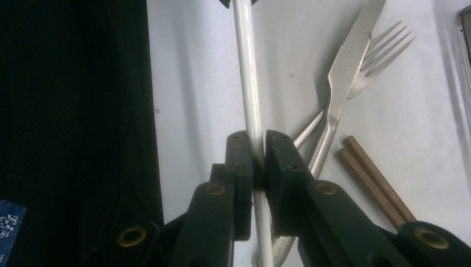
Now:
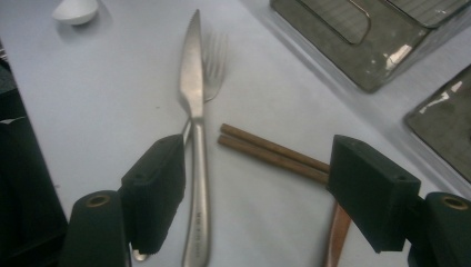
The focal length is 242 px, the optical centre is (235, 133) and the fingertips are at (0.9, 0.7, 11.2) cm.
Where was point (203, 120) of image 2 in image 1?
[337, 123]
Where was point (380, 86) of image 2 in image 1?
out of view
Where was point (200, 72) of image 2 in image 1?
[358, 65]
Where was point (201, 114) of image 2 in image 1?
[339, 115]
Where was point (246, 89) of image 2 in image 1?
[386, 106]
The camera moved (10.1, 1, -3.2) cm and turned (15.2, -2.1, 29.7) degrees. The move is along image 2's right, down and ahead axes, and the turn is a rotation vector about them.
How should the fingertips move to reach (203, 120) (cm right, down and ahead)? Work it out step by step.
In image 1: (337, 123)
Lens distortion: small
Without the rotation = (337, 123) rotated by (-15.2, 2.1, -29.7) degrees = (344, 133)
Parallax in x = 344 − 203 = 141 px
Pixels from centre = 344 − 235 = 109 px
Depth = (focal length × move right − pixels from centre × move ahead) / parallax = (242 × 10.1 − 109 × (-3.2)) / 141 = (2444.2 − (-348.8)) / 141 = 2793 / 141 = 19.8 cm
Right of the camera = (x − centre x) × depth / focal length = (203 − 235) × 19.8 / 242 = -2.6 cm
Down from the camera = (y − centre y) × depth / focal length = (120 − 133) × 19.8 / 242 = -1.1 cm
From the fingertips = (right, down, depth) − fingertips = (-2.6, -1.1, 19.8) − (0.9, 0.7, 11.2) = (-3.5, -1.8, 8.6) cm
Would closing now pinch that exact spot? no
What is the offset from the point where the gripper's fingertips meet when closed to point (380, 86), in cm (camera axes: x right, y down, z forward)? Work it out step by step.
In image 1: out of view, so can't triangulate
Depth ≈ 21.2 cm
Right of the camera = (x − centre x) × depth / focal length = (380 − 235) × 21.2 / 242 = 12.7 cm
Down from the camera = (y − centre y) × depth / focal length = (86 − 133) × 21.2 / 242 = -4.1 cm
From the fingertips = (right, down, depth) − fingertips = (12.7, -4.1, 21.2) − (0.9, 0.7, 11.2) = (11.8, -4.8, 10.0) cm
Would closing now pinch that exact spot? no
